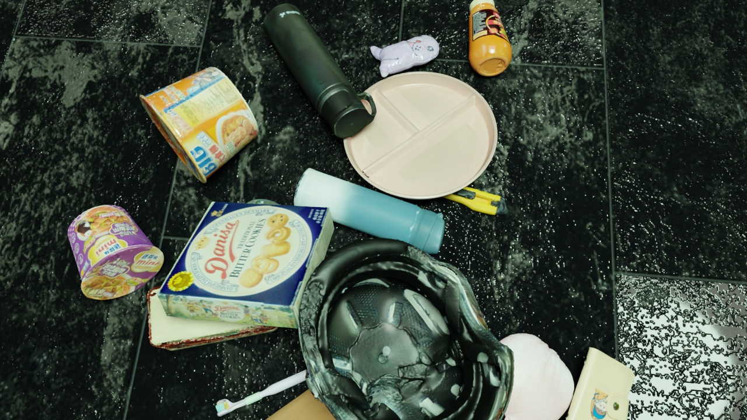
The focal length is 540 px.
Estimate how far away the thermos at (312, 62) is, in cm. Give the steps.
Edges: (272, 8), (363, 128)
Actual size across the view: about 23.4 cm
Size in pixels = sqrt((363 - 272)^2 + (128 - 8)^2) = 151 px
Depth = focal length * actual size / size in pixels = 540 * 23.4 / 151 = 83.7 cm
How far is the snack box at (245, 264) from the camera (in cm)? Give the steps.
Edges: (164, 310), (329, 211)
Actual size across the view: about 25.5 cm
Size in pixels = sqrt((329 - 164)^2 + (310 - 211)^2) = 192 px
Depth = focal length * actual size / size in pixels = 540 * 25.5 / 192 = 71.7 cm
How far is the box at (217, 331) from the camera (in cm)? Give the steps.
Edges: (149, 290), (270, 331)
Actual size across the view: about 17.6 cm
Size in pixels = sqrt((270 - 149)^2 + (331 - 290)^2) = 128 px
Depth = focal length * actual size / size in pixels = 540 * 17.6 / 128 = 74.2 cm
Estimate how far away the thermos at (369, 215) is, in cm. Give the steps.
Edges: (297, 186), (442, 237)
Actual size across the view: about 22.3 cm
Size in pixels = sqrt((442 - 297)^2 + (237 - 186)^2) = 154 px
Depth = focal length * actual size / size in pixels = 540 * 22.3 / 154 = 78.2 cm
